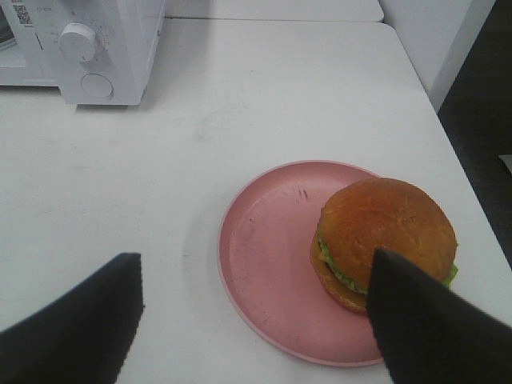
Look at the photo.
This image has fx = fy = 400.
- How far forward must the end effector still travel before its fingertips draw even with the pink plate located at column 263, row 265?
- 22.8 cm ahead.
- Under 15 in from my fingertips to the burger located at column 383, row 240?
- Yes
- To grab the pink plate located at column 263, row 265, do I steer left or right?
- Going by the photo, right.
